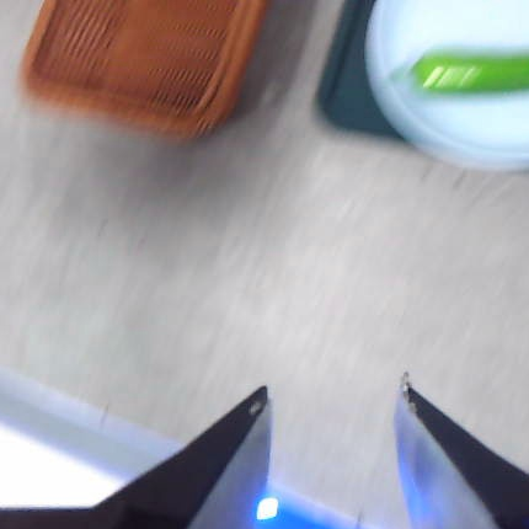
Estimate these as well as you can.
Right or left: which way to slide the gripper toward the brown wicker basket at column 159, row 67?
left
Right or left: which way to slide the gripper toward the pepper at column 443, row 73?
right
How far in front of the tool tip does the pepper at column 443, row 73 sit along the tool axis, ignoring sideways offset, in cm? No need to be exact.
29
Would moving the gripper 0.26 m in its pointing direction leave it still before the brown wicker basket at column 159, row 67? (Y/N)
Y
